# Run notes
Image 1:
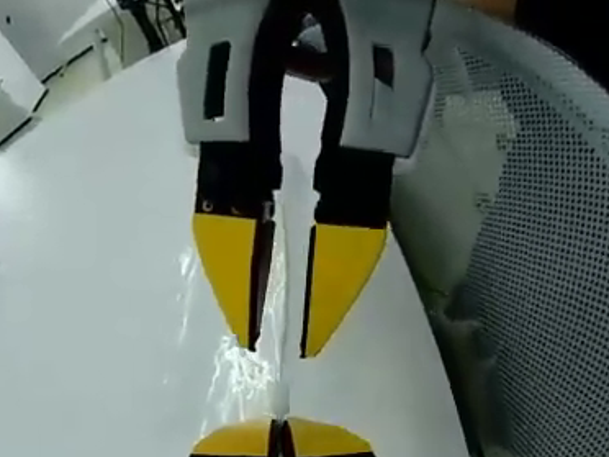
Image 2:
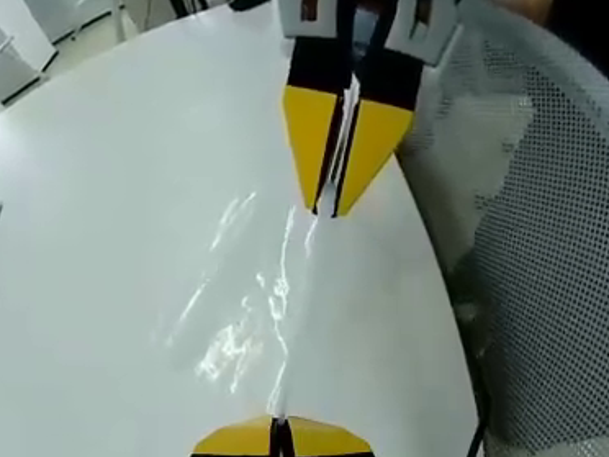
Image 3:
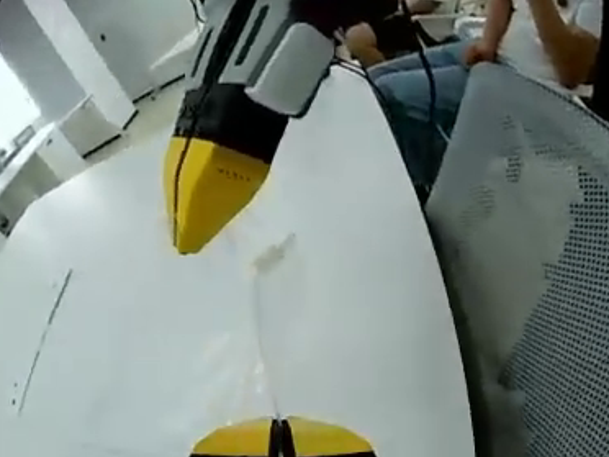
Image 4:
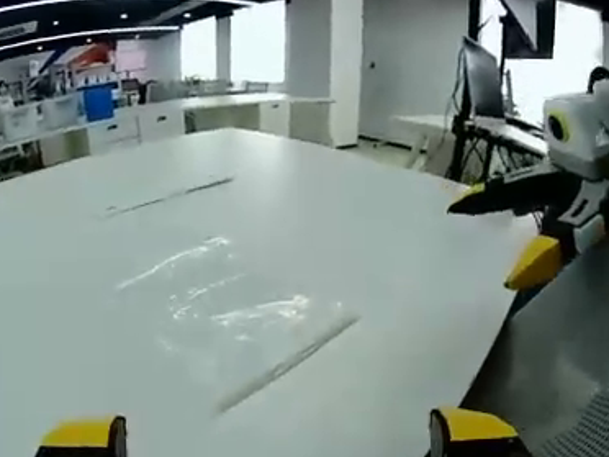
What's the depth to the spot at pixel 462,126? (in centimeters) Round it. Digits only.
95

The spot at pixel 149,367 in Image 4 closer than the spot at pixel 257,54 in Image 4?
yep

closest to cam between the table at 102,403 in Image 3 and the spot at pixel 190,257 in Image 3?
table at 102,403 in Image 3

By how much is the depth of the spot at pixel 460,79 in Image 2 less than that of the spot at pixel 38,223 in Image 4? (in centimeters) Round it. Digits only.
26

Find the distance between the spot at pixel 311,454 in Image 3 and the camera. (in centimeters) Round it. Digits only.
8

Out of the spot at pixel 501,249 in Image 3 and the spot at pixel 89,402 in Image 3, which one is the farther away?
spot at pixel 89,402 in Image 3

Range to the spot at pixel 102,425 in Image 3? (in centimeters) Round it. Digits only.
29

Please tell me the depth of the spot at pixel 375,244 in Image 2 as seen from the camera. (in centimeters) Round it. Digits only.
28

